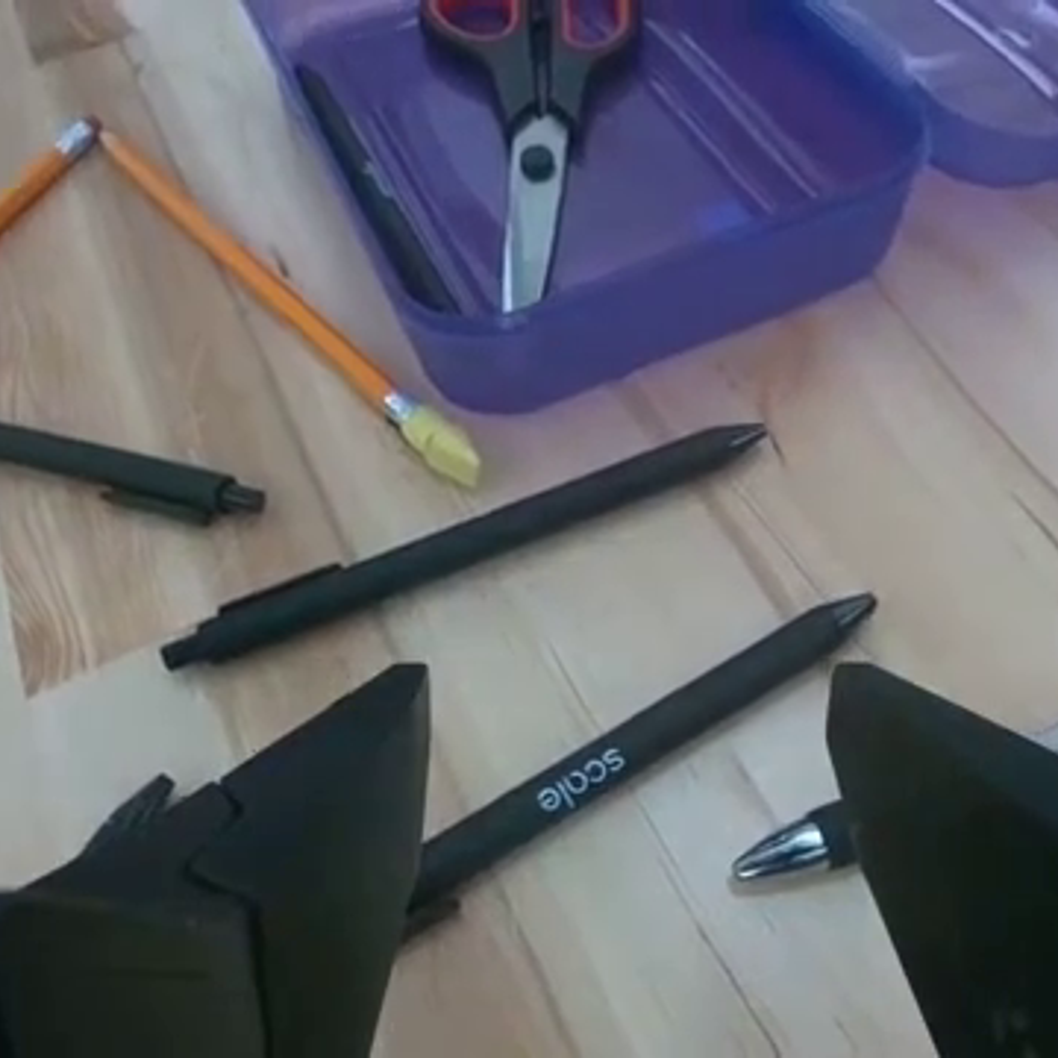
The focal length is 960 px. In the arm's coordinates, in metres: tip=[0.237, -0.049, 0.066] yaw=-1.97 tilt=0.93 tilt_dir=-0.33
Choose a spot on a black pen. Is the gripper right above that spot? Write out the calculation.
Black pen: pixel (339, 589)
Where the gripper would land: (640, 874)
Error right in the image ~ -0.063 m
Error up in the image ~ 0.060 m
Image right, in the arm's axes = (cos(yaw), sin(yaw)) = (cos(-1.97), sin(-1.97)) = (-0.389, -0.921)
Image up, in the arm's axes = (-sin(yaw), cos(yaw)) = (0.921, -0.389)
Move = error right * image right + error up * image up = -0.063 * (-0.389, -0.921) + 0.060 * (0.921, -0.389) = (0.080, 0.035) m
Target = tip + move = (0.237, -0.049) + (0.080, 0.035) = (0.317, -0.014) m
Length of the move = sqrt(0.080**2 + 0.035**2) = 0.087 m
Lined up (within 0.02 m)? 0.087 >= 0.02, so no
